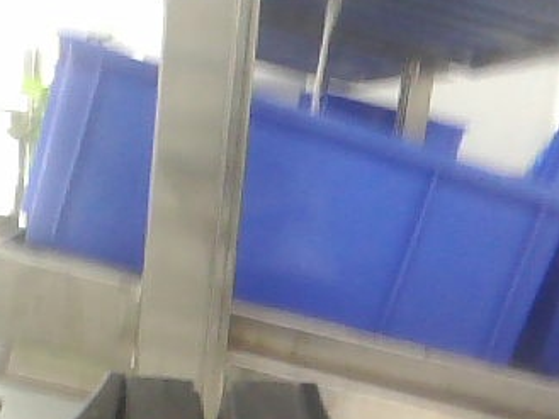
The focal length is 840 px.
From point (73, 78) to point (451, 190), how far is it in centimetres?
32.0

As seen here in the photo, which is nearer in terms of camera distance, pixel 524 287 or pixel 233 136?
pixel 233 136

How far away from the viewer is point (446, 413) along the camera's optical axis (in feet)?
2.011

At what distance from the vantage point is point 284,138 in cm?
67.3

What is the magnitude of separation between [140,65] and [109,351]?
214 mm

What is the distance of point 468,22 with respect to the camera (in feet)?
4.959

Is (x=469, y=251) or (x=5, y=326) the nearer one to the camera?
(x=5, y=326)

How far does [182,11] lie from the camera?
52.6cm

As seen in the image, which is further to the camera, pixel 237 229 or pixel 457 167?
pixel 457 167

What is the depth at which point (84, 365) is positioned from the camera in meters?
0.613

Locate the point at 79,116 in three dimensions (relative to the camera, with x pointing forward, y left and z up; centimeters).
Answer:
(63.2, 15.3, 7.2)

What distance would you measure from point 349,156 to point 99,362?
0.843 ft

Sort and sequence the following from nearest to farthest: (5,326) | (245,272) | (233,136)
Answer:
(233,136), (5,326), (245,272)

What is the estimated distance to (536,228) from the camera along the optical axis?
733mm

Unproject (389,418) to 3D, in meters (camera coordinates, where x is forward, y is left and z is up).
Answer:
(0.604, -0.078, -0.149)

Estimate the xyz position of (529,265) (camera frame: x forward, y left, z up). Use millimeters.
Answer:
(738, -210, -48)

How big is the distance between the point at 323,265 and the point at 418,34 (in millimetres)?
1017

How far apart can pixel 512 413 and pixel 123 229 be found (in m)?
0.327

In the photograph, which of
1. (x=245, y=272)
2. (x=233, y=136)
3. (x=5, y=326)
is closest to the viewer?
(x=233, y=136)

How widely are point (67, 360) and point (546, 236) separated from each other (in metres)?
0.411

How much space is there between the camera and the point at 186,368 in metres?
0.567

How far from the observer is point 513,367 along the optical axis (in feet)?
2.471

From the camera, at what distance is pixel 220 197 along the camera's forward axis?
0.564 m
